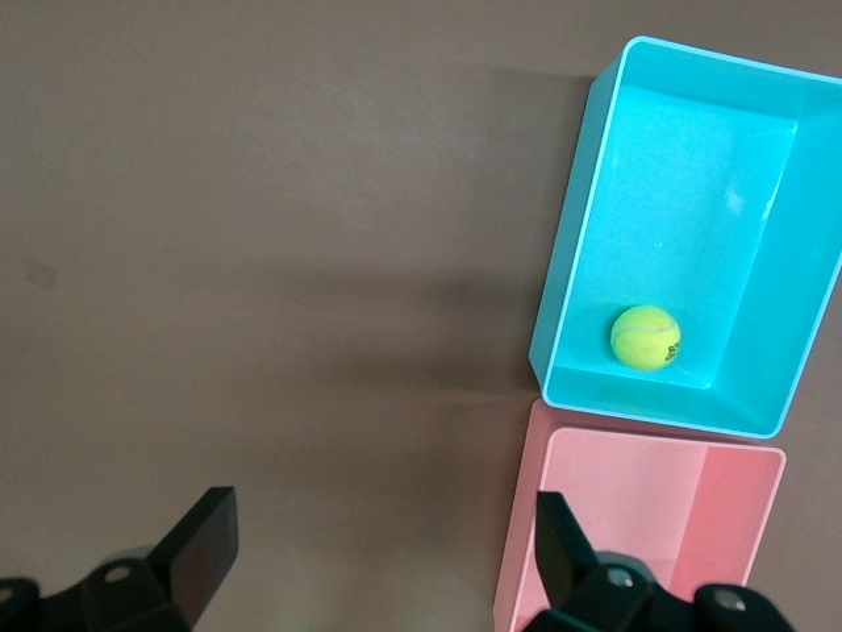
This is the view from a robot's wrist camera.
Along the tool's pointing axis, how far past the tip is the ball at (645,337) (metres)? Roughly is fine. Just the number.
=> 0.34
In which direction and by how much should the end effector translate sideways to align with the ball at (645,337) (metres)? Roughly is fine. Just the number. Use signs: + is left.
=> -0.23
